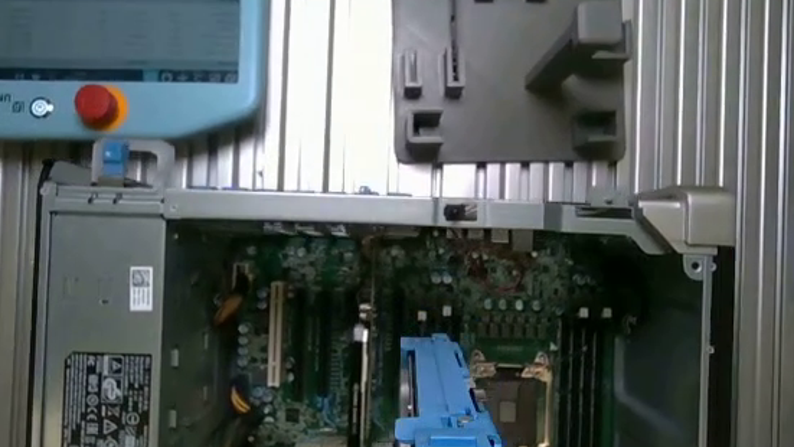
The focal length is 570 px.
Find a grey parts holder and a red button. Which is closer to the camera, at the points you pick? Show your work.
Grey parts holder: at (513, 36), depth: about 50.3 cm
Red button: at (94, 101), depth: about 43.2 cm
Depths: 43.2 < 50.3
Answer: red button
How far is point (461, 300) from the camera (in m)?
0.482
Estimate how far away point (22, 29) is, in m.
0.459
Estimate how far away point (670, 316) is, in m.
0.402
